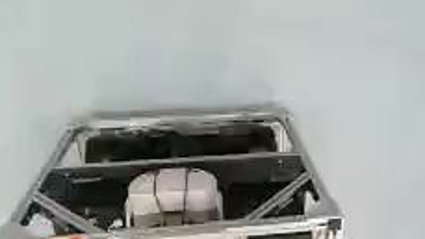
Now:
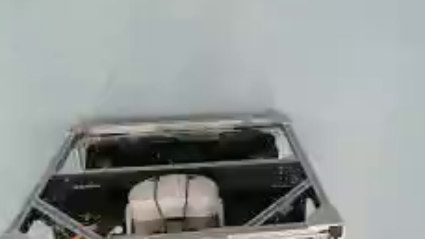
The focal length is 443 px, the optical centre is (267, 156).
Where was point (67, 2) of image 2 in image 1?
[69, 18]
